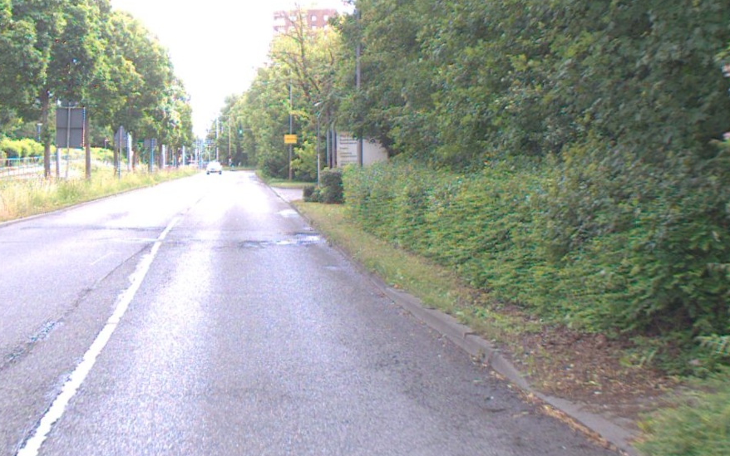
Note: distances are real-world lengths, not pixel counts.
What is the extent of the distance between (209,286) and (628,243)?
7.88m

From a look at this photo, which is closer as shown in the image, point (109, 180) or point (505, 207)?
point (505, 207)

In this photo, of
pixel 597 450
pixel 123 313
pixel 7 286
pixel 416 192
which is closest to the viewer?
pixel 597 450

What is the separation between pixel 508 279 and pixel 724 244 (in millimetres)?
4099

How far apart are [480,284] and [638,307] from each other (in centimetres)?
541

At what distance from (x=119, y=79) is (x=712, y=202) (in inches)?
2138

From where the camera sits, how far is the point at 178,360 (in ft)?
34.6

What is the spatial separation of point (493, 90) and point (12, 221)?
1960 centimetres

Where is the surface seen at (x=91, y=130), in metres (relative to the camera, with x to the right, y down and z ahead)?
(-12.90, -4.38, 62.60)

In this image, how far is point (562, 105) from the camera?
14202mm

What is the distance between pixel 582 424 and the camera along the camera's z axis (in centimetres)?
842

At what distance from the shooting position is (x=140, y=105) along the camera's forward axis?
242ft

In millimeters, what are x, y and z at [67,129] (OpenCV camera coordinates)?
(-12173, -3831, 54148)

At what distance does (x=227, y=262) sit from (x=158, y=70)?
5339cm

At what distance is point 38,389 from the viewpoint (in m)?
8.97

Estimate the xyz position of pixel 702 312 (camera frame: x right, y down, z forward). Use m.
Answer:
(2.37, 0.57, 9.79)

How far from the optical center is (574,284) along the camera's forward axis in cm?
1139

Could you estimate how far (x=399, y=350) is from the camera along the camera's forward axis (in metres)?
11.5

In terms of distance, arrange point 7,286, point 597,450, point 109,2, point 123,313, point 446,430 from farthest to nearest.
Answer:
1. point 109,2
2. point 7,286
3. point 123,313
4. point 446,430
5. point 597,450

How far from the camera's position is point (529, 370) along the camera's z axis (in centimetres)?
996

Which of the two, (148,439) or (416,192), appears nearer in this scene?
(148,439)

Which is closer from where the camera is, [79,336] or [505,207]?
[79,336]

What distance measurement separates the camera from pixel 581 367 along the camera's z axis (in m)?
9.80
